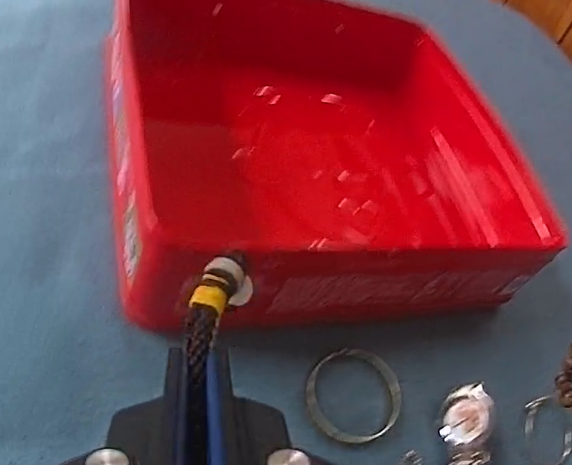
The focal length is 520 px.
Say how far the point at (454, 147) is from the point at (188, 147). Give it in centimetres.
Answer: I get 20.4 centimeters.
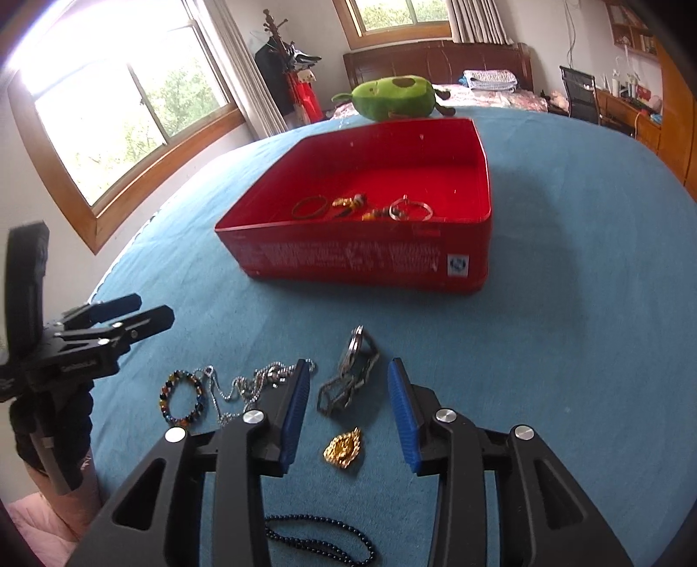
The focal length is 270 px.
Say how far the point at (199, 100) is from the point at (219, 153). Give it in centimetres.
Answer: I get 51.7 centimeters.
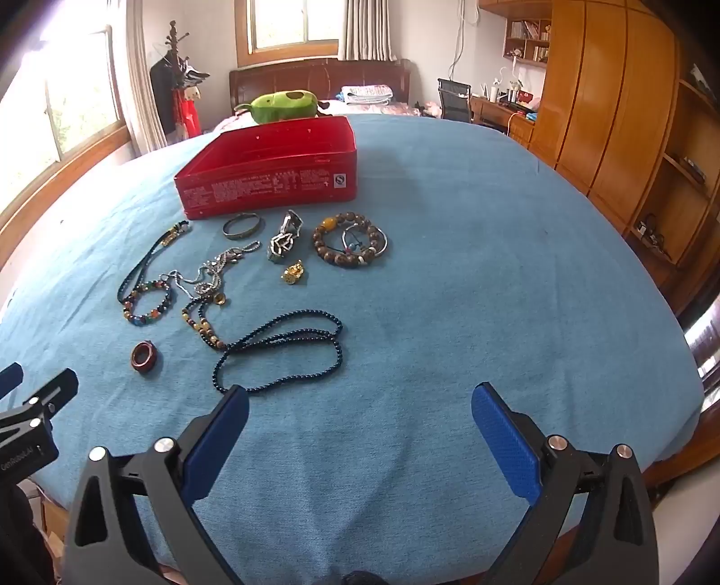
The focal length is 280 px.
Say how far the point at (452, 141) is from the point at (356, 94). Give it in centimetres.
Answer: I get 198.2 centimeters.
